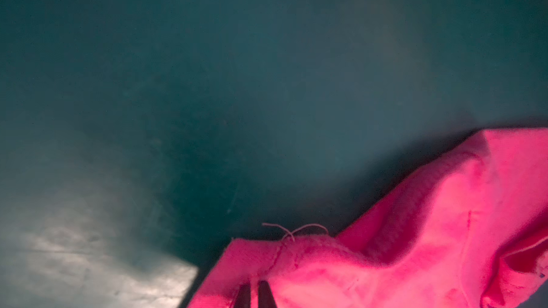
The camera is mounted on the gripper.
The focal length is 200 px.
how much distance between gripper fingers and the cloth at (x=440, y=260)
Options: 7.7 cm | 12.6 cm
12.6 cm
